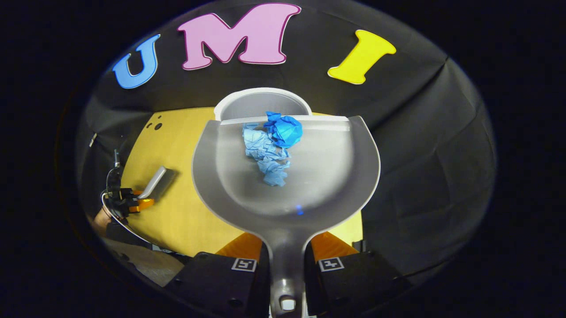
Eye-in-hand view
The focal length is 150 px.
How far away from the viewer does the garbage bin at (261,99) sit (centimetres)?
Roughly 37.1cm
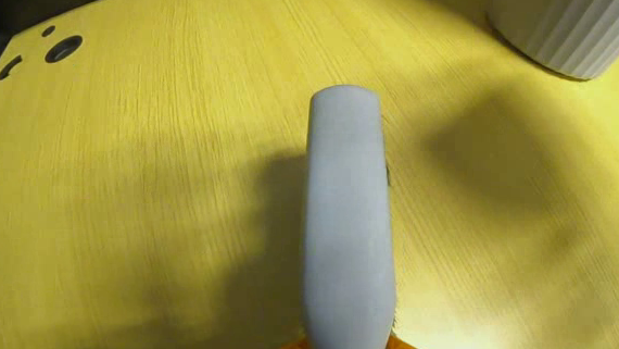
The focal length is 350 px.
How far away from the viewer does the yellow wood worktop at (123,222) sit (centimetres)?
Roughly 21.8cm
